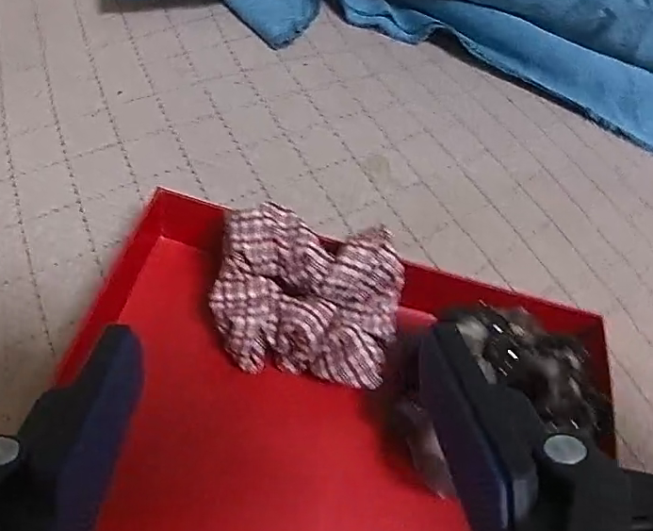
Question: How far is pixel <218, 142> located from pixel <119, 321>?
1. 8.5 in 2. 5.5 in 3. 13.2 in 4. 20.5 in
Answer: 2

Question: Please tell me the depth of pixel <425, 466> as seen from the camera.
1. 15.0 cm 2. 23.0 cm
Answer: 2

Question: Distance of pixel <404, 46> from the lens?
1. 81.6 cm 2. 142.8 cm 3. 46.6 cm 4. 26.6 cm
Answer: 3

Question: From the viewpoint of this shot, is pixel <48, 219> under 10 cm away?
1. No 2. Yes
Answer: 1

